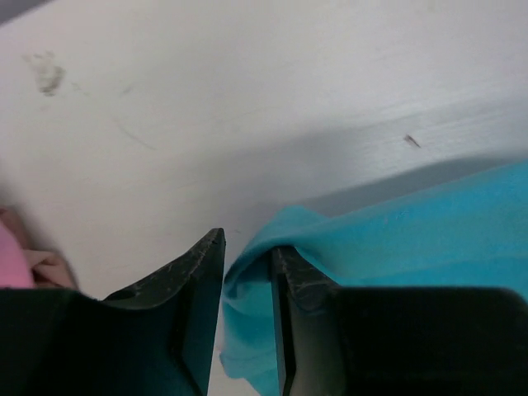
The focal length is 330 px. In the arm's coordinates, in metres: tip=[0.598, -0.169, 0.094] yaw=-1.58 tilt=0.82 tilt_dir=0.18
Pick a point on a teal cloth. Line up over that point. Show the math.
Teal cloth: pixel (396, 232)
Spot straight below the gripper: (271, 217)
Gap right in the picture: about 0.072 m
Gap up in the picture: about -0.001 m
Picture right, in the arm's axes = (cos(yaw), sin(yaw)) = (cos(-1.58), sin(-1.58)) = (-0.009, -1.000)
Picture up, in the arm's axes = (-sin(yaw), cos(yaw)) = (1.000, -0.009)
Move = gap right * picture right + gap up * picture up = 0.072 * (-0.009, -1.000) + (-0.001) * (1.000, -0.009) = (-0.002, -0.072) m
Goal = tip + move = (0.598, -0.169) + (-0.002, -0.072) = (0.596, -0.241) m
Distance to move = sqrt((-0.002)^2 + (-0.072)^2) = 0.072 m
Lined up before the move (within 0.02 m)? 0.072 >= 0.02, so no
